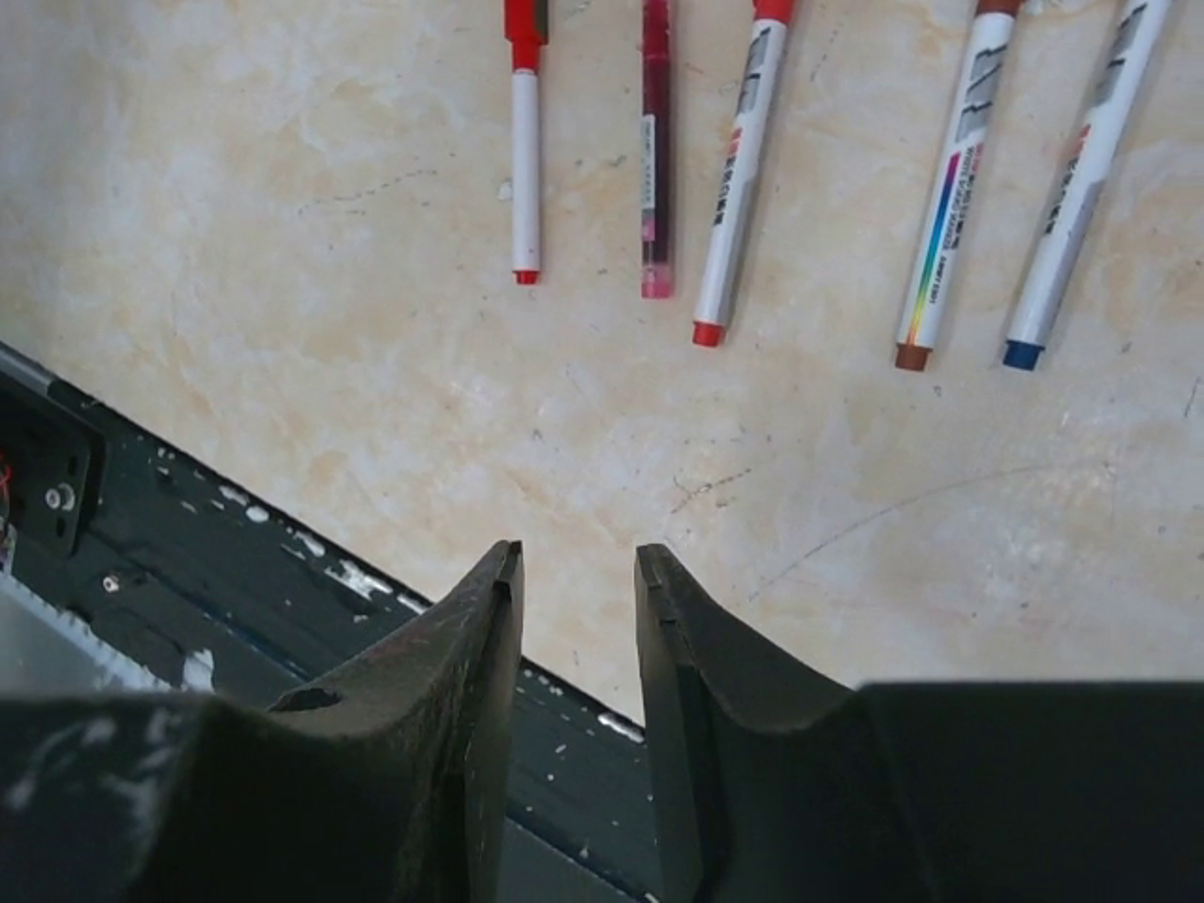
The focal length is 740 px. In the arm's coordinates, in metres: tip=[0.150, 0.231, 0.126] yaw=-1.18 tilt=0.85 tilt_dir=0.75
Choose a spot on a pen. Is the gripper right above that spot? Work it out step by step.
Pen: at (1122, 70)
Going straight down, the gripper lands at: (712, 487)
Error right in the picture ≈ 0.111 m
Error up in the picture ≈ 0.119 m
Picture right, in the arm's axes = (cos(yaw), sin(yaw)) = (cos(-1.18), sin(-1.18)) = (0.381, -0.925)
Picture up, in the arm's axes = (-sin(yaw), cos(yaw)) = (0.925, 0.381)
Move = error right × picture right + error up × picture up = 0.111 × (0.381, -0.925) + 0.119 × (0.925, 0.381) = (0.152, -0.057) m
Goal = tip + move = (0.150, 0.231) + (0.152, -0.057) = (0.302, 0.174) m
Length of the move = √(0.152² + (-0.057)²) = 0.162 m
Lined up (within 0.02 m)? 0.162 ≥ 0.02, so no
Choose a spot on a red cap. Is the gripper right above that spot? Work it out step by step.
Red cap: at (708, 333)
Going straight down, the gripper lands at: (712, 487)
Error right in the picture ≈ 0.000 m
Error up in the picture ≈ 0.052 m
Picture right, in the arm's axes = (cos(yaw), sin(yaw)) = (cos(-1.18), sin(-1.18)) = (0.381, -0.925)
Picture up, in the arm's axes = (-sin(yaw), cos(yaw)) = (0.925, 0.381)
Move = error right × picture right + error up × picture up = 0.000 × (0.381, -0.925) + 0.052 × (0.925, 0.381) = (0.048, 0.020) m
Goal = tip + move = (0.150, 0.231) + (0.048, 0.020) = (0.198, 0.251) m
Length of the move = √(0.048² + 0.020²) = 0.052 m
Lined up (within 0.02 m)? 0.052 ≥ 0.02, so no
